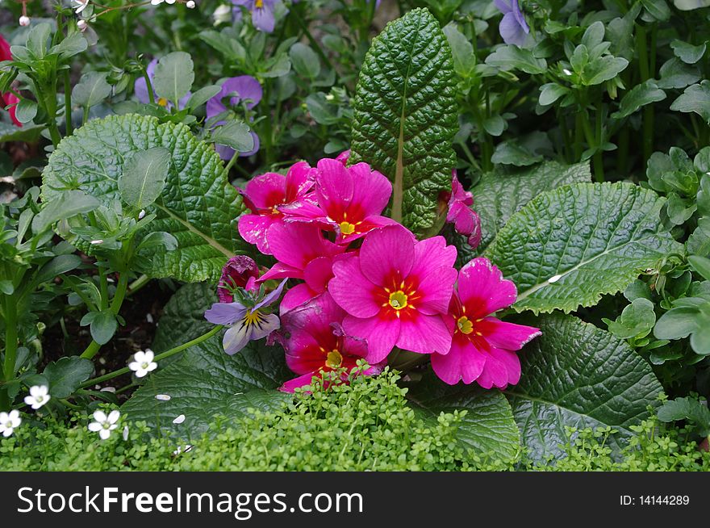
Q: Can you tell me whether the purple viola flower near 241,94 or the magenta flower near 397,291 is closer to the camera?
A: magenta flower
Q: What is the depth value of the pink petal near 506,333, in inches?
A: 13.9
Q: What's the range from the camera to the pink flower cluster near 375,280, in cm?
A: 34.9
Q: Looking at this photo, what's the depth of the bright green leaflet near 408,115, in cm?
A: 37.4
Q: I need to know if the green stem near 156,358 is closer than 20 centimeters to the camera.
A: no
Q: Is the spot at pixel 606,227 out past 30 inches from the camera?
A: no
